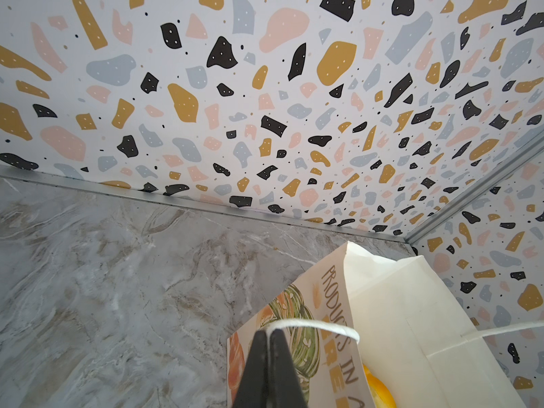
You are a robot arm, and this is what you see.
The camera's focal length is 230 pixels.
Checking: how far is the point at [26, 395] from my camera right now? Use inches.
8.8
Work out how far the point at [26, 395] is from the point at [264, 393]. Use inches.
13.1
Give me the direct distance from the point at [446, 281] to the point at [132, 255]. Use inches.
35.5
Let me check the distance from the point at [53, 306] to the point at [496, 22]. Use inches.
30.4
Does the point at [132, 255] appear closer to the camera than the point at [367, 82] in this picture?
Yes.
delta depth the point at [446, 281] vs the point at [264, 393]? Use inches.
26.9
I'd like the distance from the camera to the point at [496, 22]. Use inches.
15.6
